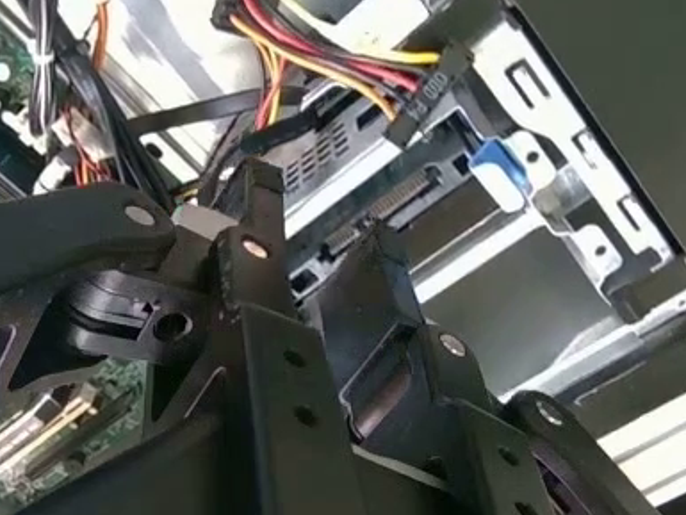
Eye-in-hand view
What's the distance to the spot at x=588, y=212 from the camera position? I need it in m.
About 0.197 metres.
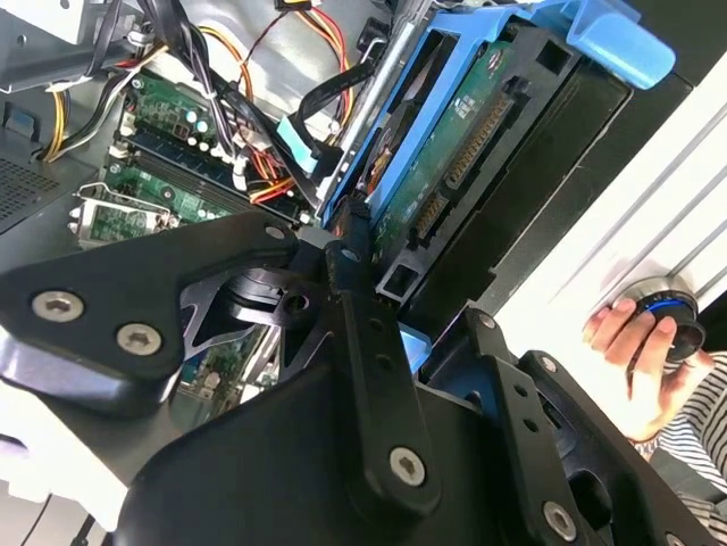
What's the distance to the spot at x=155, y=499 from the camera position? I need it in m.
About 0.051 metres.
